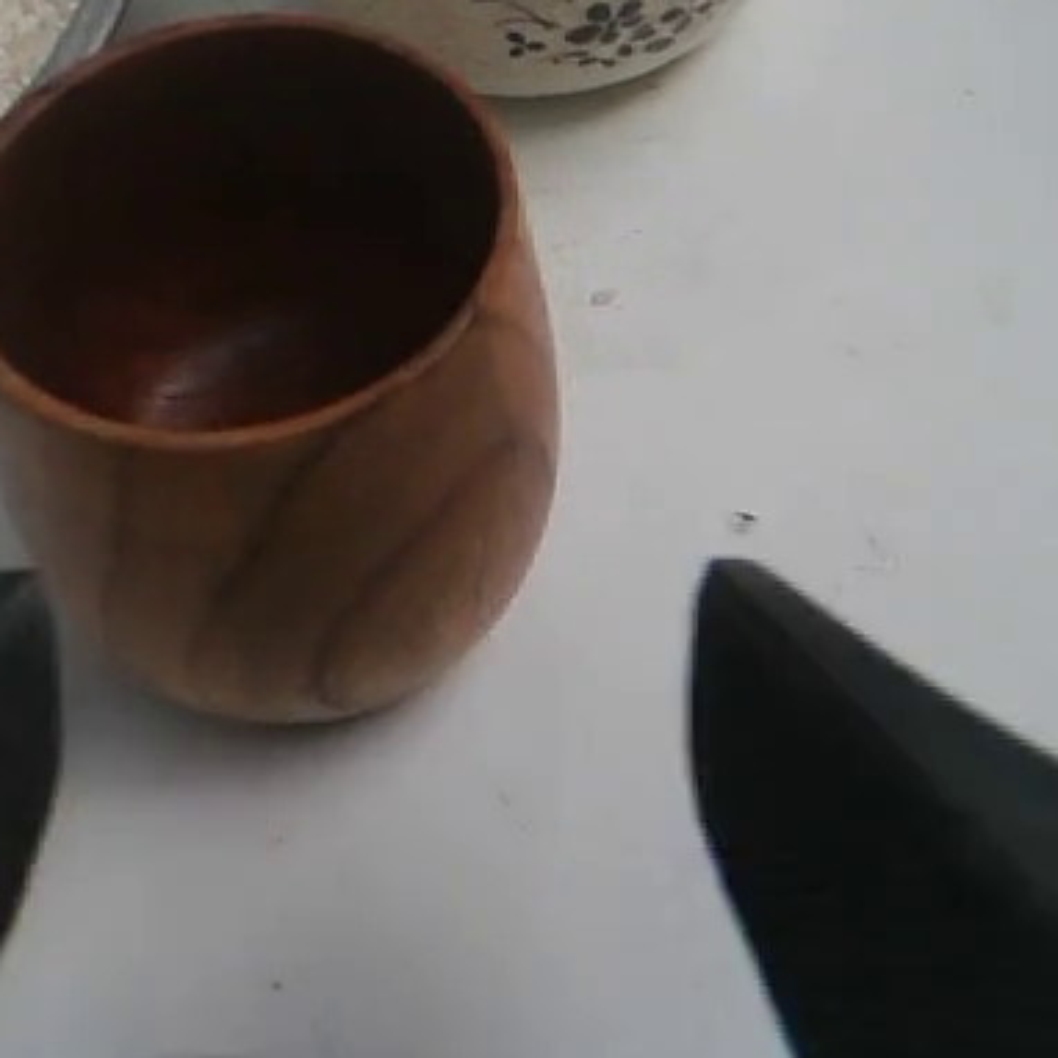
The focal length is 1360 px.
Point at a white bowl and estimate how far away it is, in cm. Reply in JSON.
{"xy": [524, 26], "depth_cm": 22.7}
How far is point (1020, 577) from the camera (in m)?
0.203
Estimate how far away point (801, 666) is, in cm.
9.8
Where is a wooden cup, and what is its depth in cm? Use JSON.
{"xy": [247, 303], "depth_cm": 20.3}
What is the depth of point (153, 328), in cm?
19.7
